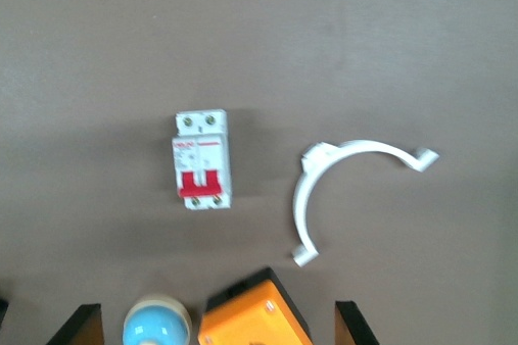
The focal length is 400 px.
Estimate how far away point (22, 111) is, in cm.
35.3
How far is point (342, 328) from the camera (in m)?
0.136
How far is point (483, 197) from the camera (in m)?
0.354
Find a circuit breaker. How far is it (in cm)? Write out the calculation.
Location: (201, 159)
Opposite edges: (197, 111), (205, 209)
Size in pixels = sqrt((205 - 197)^2 + (209 - 111)^2) = 98 px
Actual size: about 7.9 cm
Depth = focal length * actual size / size in pixels = 400 * 7.9 / 98 = 32.2 cm
